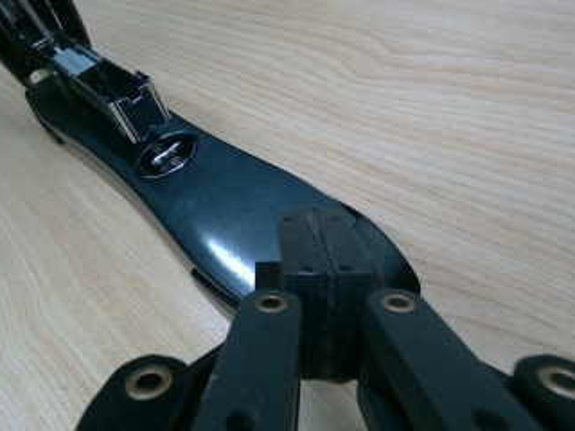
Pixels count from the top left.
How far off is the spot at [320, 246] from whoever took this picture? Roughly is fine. Roughly 3 in.
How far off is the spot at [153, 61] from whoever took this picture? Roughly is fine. Roughly 10 in.
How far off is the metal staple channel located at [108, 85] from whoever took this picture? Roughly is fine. Roughly 6 in.
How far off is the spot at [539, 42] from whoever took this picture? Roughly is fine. Roughly 7 in.
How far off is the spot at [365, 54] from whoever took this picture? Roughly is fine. Roughly 8 in.
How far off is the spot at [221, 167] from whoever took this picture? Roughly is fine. Roughly 6 in.
